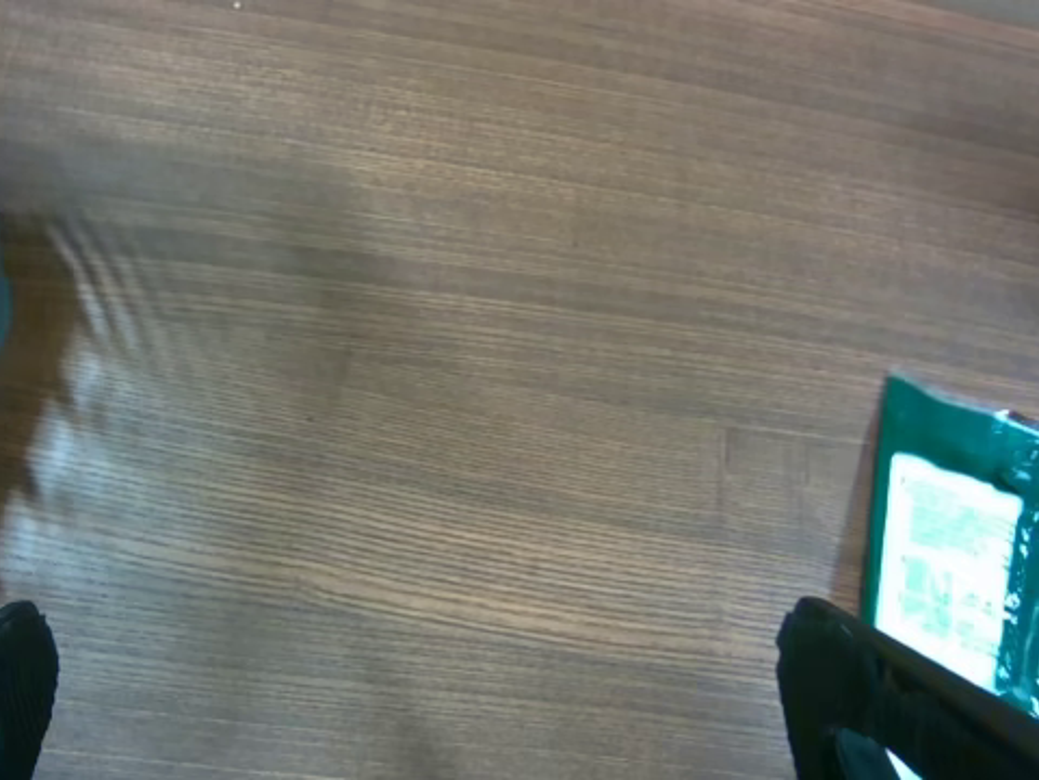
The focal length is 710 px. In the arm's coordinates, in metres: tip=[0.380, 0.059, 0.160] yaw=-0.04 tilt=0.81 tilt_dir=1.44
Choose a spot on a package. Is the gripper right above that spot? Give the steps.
Package: at (990, 544)
Going straight down, the gripper lands at: (372, 645)
Gap right in the picture ≈ 0.261 m
Gap up in the picture ≈ 0.041 m
Picture right, in the arm's axes = (cos(yaw), sin(yaw)) = (cos(-0.04), sin(-0.04)) = (0.999, -0.040)
Picture up, in the arm's axes = (-sin(yaw), cos(yaw)) = (0.040, 0.999)
Move = gap right * picture right + gap up * picture up = 0.261 * (0.999, -0.040) + 0.041 * (0.040, 0.999) = (0.262, 0.031) m
Target = tip + move = (0.380, 0.059) + (0.262, 0.031) = (0.642, 0.090) m
Distance to move = sqrt(0.262^2 + 0.031^2) = 0.264 m
Lined up (within 0.02 m)? 0.264 >= 0.02, so no
